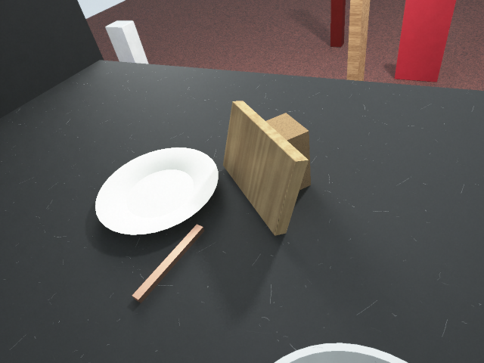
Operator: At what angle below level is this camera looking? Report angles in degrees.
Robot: 41°.
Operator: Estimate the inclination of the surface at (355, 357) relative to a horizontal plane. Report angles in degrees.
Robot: 90°.
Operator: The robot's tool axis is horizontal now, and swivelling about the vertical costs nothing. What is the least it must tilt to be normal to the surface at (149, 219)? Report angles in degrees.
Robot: 68°.
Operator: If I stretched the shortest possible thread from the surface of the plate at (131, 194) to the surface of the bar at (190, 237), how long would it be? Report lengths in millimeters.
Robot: 11mm.
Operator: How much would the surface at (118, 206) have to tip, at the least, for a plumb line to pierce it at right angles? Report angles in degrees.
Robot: 25°.
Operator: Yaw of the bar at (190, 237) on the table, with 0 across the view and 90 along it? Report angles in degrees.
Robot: 56°.
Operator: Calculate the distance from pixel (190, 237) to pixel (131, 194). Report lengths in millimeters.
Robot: 119mm.
